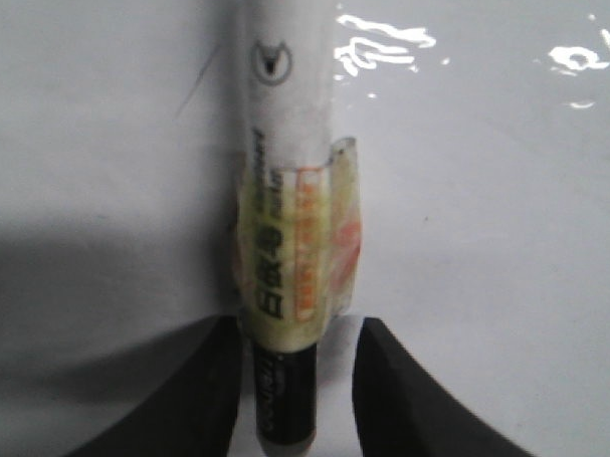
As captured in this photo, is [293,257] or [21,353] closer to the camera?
[293,257]

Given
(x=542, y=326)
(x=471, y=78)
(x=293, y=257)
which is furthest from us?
(x=542, y=326)

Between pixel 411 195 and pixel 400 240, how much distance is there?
0.48 inches

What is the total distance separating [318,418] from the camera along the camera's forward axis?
14.4 cm

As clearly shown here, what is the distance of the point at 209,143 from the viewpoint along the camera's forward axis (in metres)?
0.106

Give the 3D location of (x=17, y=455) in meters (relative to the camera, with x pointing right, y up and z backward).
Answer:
(-0.075, -0.059, -0.132)

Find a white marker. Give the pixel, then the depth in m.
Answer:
[284, 242], 0.089 m

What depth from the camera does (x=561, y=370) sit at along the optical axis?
154 millimetres

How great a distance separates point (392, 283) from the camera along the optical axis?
0.129 m

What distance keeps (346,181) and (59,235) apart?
0.064 m

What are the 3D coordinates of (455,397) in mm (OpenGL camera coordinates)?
(25, -27, -83)

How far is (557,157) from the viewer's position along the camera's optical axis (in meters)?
0.122

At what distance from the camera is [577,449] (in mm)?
171

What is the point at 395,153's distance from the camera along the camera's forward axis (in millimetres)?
114

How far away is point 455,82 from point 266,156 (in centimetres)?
5.2

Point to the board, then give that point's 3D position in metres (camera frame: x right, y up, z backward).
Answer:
(481, 193), at (0.044, 0.009, -0.123)

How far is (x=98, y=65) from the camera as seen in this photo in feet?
0.316

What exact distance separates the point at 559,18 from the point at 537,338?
3.45 inches

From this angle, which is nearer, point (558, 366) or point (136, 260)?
point (136, 260)
